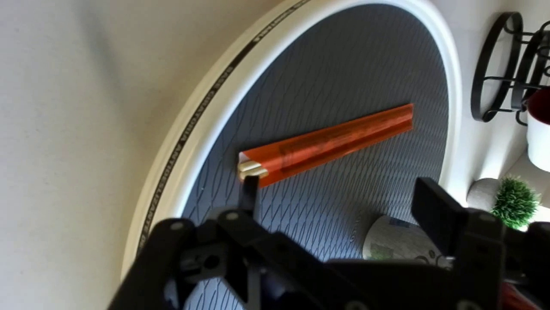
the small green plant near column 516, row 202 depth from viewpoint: 25.3 inches
